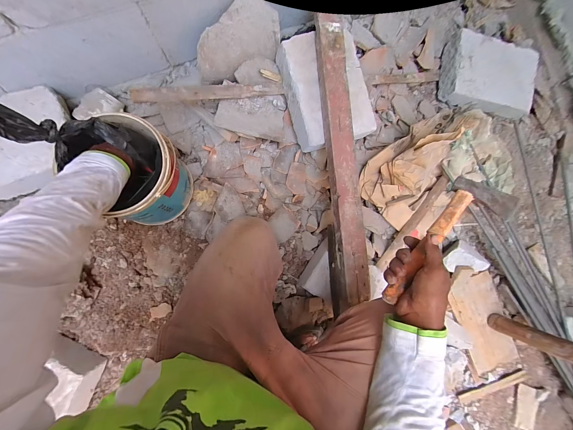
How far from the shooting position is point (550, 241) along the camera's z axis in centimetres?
96.1

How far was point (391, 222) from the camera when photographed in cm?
78.2

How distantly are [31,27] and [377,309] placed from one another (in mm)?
804

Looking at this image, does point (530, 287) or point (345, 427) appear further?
point (530, 287)

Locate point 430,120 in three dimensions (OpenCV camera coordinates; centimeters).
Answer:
(40.2, -26.4, 68.9)

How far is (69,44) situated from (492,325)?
1.414 meters

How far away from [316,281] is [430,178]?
1.664 feet

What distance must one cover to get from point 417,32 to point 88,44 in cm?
96.1

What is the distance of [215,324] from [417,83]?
3.189 ft

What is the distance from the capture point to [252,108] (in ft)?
2.074

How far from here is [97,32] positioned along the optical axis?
1.671 feet

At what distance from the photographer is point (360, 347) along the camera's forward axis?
38.7cm

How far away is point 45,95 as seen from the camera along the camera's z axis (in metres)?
0.564

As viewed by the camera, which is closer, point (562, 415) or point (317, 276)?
point (317, 276)

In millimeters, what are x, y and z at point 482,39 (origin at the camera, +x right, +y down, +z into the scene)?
(656, -587, 827)

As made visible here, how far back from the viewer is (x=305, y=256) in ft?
2.339

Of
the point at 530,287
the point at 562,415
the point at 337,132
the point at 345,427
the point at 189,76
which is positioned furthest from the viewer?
the point at 562,415

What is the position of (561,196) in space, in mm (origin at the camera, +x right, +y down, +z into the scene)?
(1029, -70, 923)

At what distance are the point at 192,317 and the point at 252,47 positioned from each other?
62.6 centimetres

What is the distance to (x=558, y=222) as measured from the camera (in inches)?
37.75

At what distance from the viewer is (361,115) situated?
2.115 feet

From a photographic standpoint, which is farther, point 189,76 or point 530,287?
point 530,287

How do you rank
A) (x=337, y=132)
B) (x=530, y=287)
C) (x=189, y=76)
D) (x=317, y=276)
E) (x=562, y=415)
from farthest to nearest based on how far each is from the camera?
(x=562, y=415)
(x=530, y=287)
(x=189, y=76)
(x=317, y=276)
(x=337, y=132)
